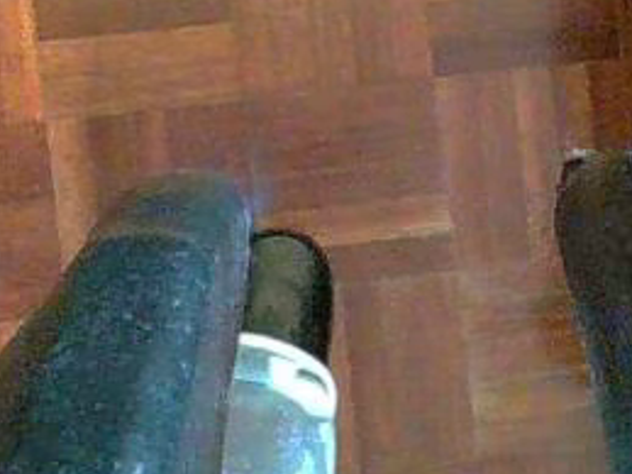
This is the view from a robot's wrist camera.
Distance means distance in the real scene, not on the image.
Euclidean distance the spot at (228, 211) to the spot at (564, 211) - 4 cm
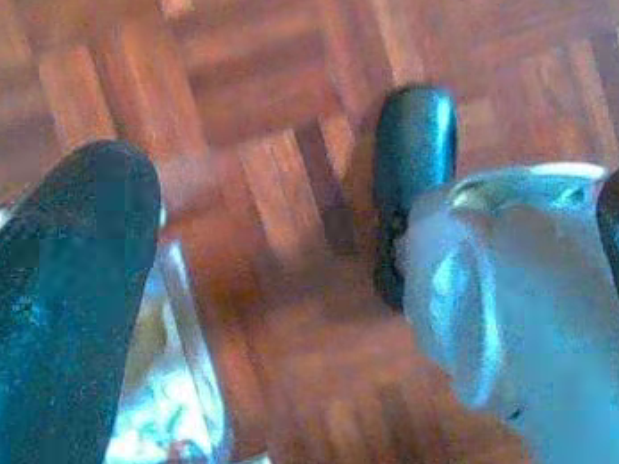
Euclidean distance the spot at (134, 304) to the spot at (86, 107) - 64 cm
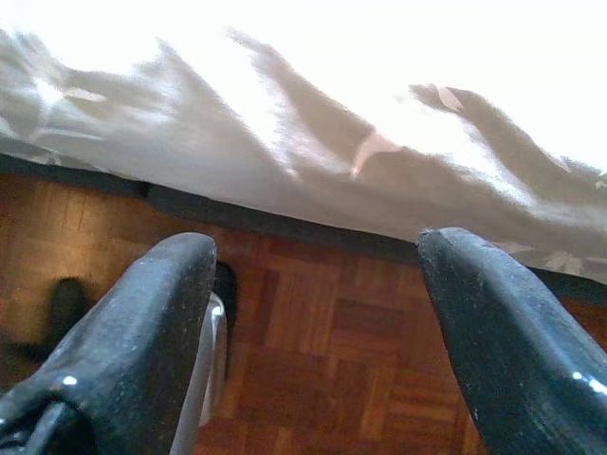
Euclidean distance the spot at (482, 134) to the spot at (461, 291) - 18 cm
